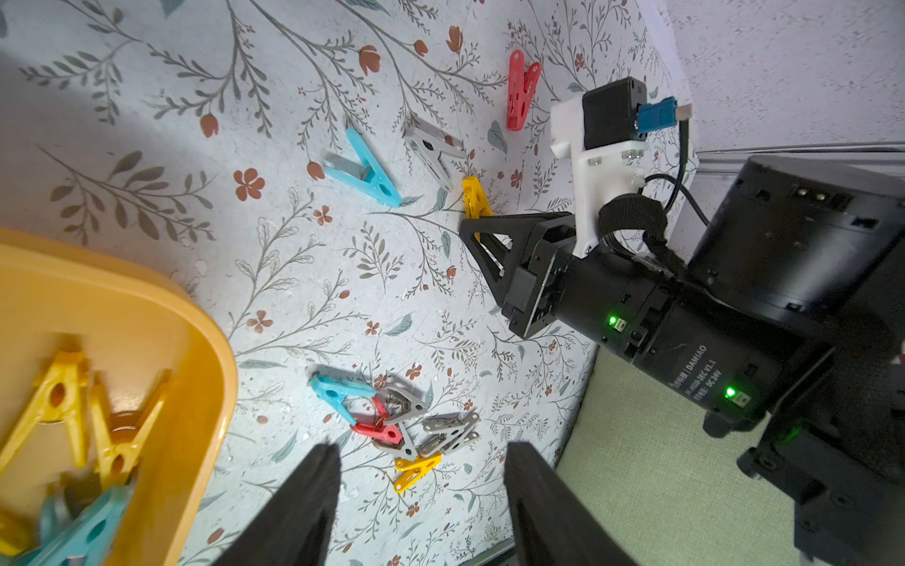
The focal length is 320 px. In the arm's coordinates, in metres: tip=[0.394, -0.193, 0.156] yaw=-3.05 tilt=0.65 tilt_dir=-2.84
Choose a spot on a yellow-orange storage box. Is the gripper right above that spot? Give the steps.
Yellow-orange storage box: pixel (220, 352)
Going straight down, the gripper lands at: (292, 294)
Gap right in the image ≈ -0.045 m
Gap up in the image ≈ 0.008 m (measured parallel to the ground, though from here the point appears below the landing spot)
Image right, in the arm's axes = (cos(yaw), sin(yaw)) = (cos(-3.05), sin(-3.05)) = (-0.996, -0.091)
Image up, in the arm's axes = (-sin(yaw), cos(yaw)) = (0.091, -0.996)
Move = gap right * image right + gap up * image up = -0.045 * (-0.996, -0.091) + 0.008 * (0.091, -0.996) = (0.046, -0.004) m
Goal = tip + move = (0.394, -0.193) + (0.046, -0.004) = (0.440, -0.197) m
Distance to move = sqrt(0.046^2 + (-0.004)^2) = 0.046 m
Lined up (within 0.02 m)? 0.046 >= 0.02, so no
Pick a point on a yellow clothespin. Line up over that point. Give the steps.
Yellow clothespin: pixel (474, 196)
Going straight down, the gripper lands at: (292, 294)
Gap right in the image ≈ 0.160 m
Gap up in the image ≈ 0.051 m
Image right, in the arm's axes = (cos(yaw), sin(yaw)) = (cos(-3.05), sin(-3.05)) = (-0.996, -0.091)
Image up, in the arm's axes = (-sin(yaw), cos(yaw)) = (0.091, -0.996)
Move = gap right * image right + gap up * image up = 0.160 * (-0.996, -0.091) + 0.051 * (0.091, -0.996) = (-0.155, -0.065) m
Goal = tip + move = (0.394, -0.193) + (-0.155, -0.065) = (0.239, -0.258) m
Distance to move = sqrt((-0.155)^2 + (-0.065)^2) = 0.168 m
Lined up already (within 0.02 m)? 0.168 >= 0.02, so no
